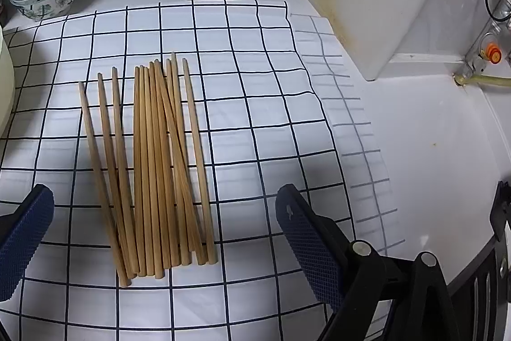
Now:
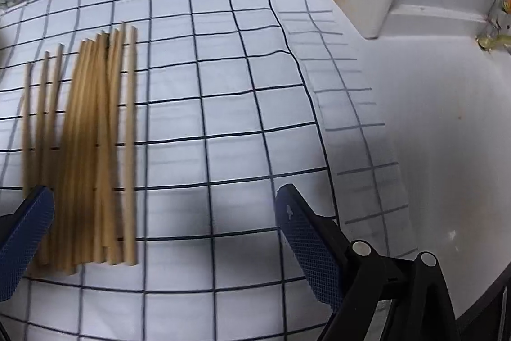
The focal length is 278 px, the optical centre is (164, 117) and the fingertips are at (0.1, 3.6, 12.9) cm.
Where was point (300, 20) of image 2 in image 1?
[318, 63]
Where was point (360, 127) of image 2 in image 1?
[364, 153]
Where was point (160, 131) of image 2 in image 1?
[222, 155]
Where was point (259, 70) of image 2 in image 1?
[293, 107]
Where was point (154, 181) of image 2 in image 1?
[223, 196]
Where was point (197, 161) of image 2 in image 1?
[254, 179]
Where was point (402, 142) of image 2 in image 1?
[392, 164]
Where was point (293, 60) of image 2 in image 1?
[317, 99]
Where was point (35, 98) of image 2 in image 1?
[97, 120]
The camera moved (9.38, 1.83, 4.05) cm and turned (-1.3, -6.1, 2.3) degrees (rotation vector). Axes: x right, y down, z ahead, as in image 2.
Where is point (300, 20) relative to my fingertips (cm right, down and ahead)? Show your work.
Same point in image 1: (318, 63)
Lens distortion: too large to triangulate
Depth ≈ 27.5 cm
Right of the camera ≈ 15.4 cm
Down from the camera ≈ -11.0 cm
From the fingertips = (right, down, depth) − fingertips = (15.4, -11.0, 27.5) − (0.1, 3.6, 12.9) = (15.3, -14.6, 14.6) cm
Would the fingertips close on that exact spot? no
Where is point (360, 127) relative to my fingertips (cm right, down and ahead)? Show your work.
Same point in image 1: (364, 153)
Lens distortion: too large to triangulate
Depth ≈ 19.8 cm
Right of the camera ≈ 17.1 cm
Down from the camera ≈ 0.9 cm
From the fingertips = (right, down, depth) − fingertips = (17.1, 0.9, 19.8) − (0.1, 3.6, 12.9) = (17.0, -2.7, 6.9) cm
Would the fingertips close on that exact spot? no
